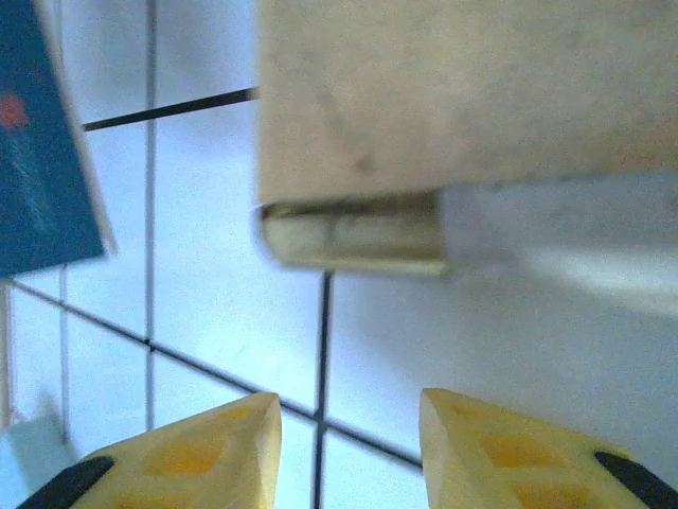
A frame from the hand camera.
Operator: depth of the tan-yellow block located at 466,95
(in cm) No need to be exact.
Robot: 5 cm
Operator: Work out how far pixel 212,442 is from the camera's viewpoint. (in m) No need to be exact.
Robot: 0.07 m
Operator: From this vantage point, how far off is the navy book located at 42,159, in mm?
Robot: 100 mm
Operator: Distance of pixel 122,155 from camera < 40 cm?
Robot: Yes
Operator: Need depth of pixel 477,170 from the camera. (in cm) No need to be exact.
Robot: 5 cm
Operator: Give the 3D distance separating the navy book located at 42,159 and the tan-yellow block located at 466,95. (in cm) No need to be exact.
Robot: 10 cm
